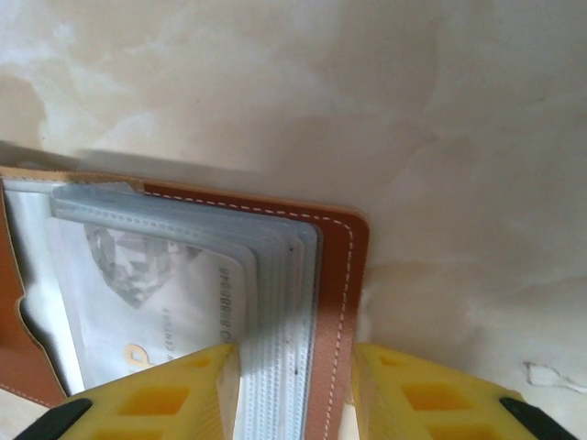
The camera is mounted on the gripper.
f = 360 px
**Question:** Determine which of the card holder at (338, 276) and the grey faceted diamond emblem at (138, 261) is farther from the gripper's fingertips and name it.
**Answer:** the grey faceted diamond emblem

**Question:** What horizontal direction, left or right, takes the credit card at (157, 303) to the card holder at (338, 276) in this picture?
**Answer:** right

